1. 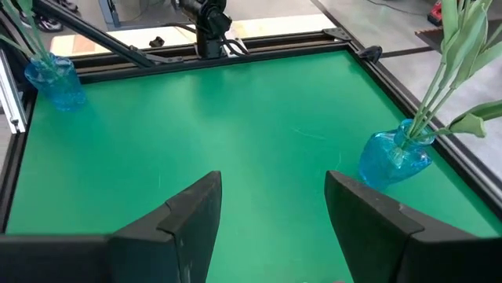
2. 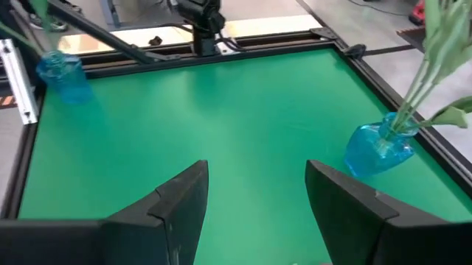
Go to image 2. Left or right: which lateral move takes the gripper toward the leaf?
right

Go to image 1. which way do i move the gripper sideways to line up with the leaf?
right

